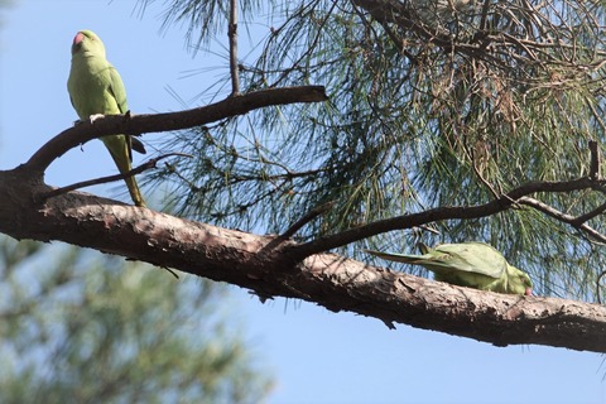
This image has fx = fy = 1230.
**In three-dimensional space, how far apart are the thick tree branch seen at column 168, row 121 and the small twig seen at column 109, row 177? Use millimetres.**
156

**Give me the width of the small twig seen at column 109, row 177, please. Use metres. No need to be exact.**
0.01

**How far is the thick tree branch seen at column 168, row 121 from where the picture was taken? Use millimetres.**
2358

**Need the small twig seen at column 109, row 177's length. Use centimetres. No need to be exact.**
30

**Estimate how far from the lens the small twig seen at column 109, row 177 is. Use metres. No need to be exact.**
2.32

